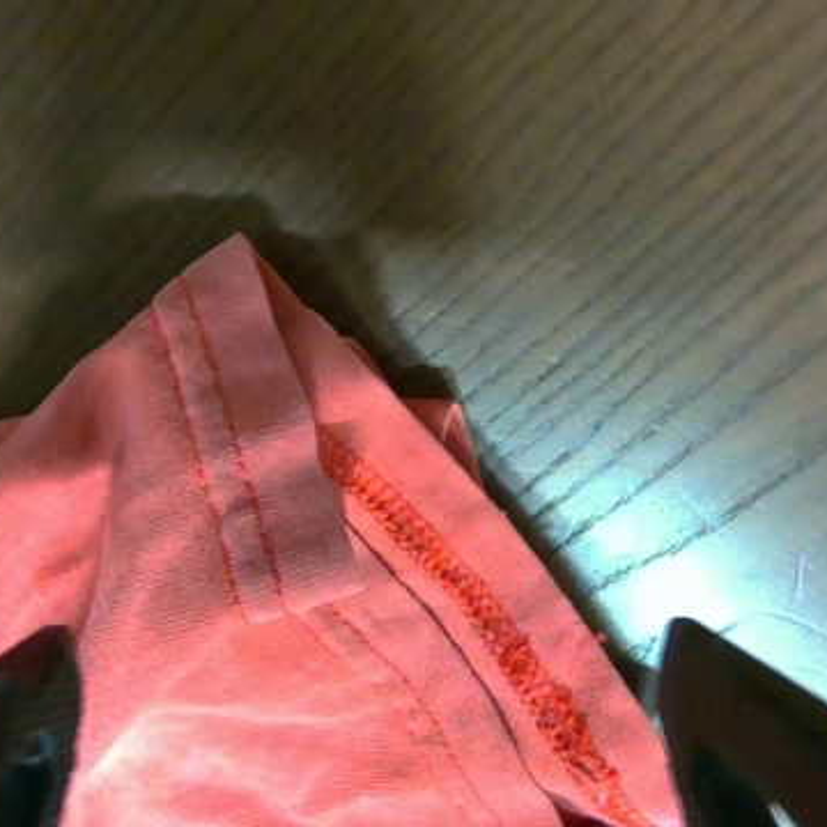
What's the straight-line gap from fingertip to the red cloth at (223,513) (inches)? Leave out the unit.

1.3

